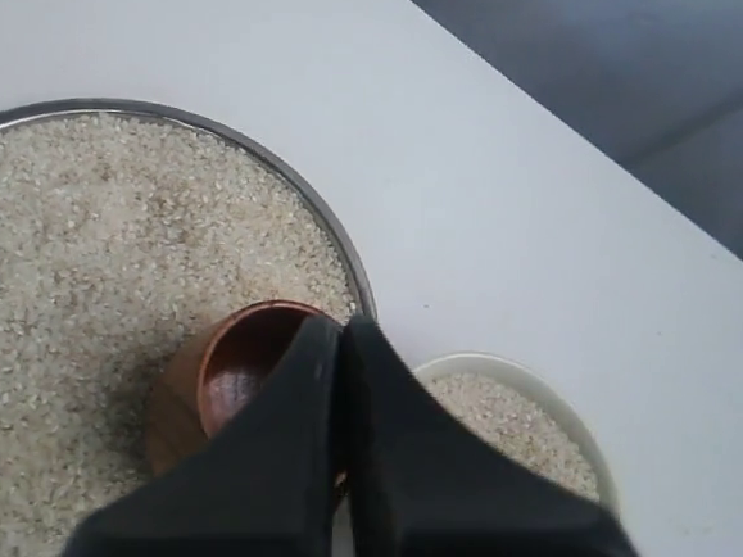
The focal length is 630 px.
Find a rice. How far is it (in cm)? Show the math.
Pixel: (495, 412)
Endpoints: (443, 377), (596, 479)
Apparent size = √((596 - 443)² + (479 - 377)²) = 184 px
Physical size ≈ 8.4 cm
Distance = focal length · physical size / apparent size = 630 · 8.4 / 184 = 28.8 cm
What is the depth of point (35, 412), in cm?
24.0
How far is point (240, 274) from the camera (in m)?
0.30
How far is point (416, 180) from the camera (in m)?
0.40
